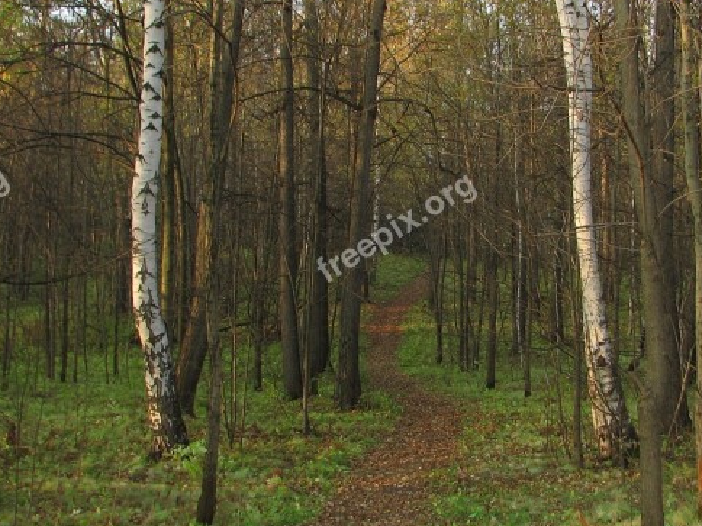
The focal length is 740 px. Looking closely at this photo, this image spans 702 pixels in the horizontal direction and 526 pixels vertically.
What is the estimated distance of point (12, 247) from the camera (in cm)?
2195

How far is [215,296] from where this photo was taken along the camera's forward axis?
7.45 meters

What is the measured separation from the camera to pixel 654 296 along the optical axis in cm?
471

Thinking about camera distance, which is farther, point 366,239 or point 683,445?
point 366,239

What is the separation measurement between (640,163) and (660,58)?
21.6 ft

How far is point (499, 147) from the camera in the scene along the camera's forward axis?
1641 centimetres

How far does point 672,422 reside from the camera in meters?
9.66

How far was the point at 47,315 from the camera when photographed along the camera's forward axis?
17.2m

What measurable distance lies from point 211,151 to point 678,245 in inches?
381

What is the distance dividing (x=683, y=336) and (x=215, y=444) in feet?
21.1

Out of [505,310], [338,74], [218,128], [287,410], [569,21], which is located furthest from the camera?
[505,310]

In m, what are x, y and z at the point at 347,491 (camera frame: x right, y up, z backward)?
(-0.03, -2.93, -9.54)

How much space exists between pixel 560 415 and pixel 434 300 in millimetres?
18015

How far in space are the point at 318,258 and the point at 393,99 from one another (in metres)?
4.26

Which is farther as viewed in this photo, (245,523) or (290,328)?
(290,328)

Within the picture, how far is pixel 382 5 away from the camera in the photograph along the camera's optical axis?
14.5 meters

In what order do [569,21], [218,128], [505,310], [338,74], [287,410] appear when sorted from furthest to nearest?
[505,310] → [338,74] → [287,410] → [569,21] → [218,128]

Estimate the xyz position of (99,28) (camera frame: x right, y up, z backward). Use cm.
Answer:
(-441, 415, -1382)

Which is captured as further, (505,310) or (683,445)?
(505,310)

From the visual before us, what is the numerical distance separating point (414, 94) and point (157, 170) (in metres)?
14.5

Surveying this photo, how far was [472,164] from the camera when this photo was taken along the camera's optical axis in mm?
17783

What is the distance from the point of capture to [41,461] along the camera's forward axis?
9727 mm

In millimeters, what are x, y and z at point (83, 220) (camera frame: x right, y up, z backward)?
(-7474, 1176, -21974)
